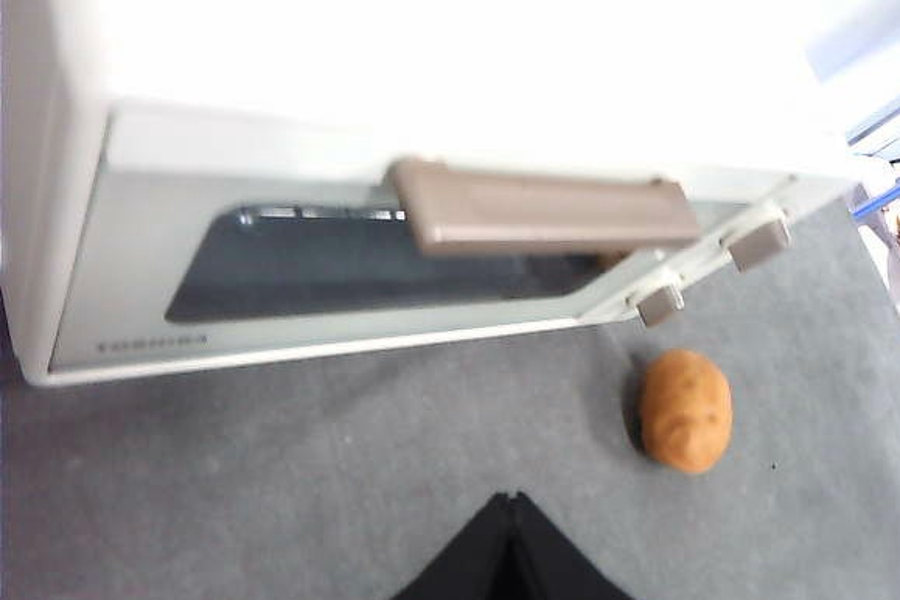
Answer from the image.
The span of the potato from edge to edge is 0.063 m.
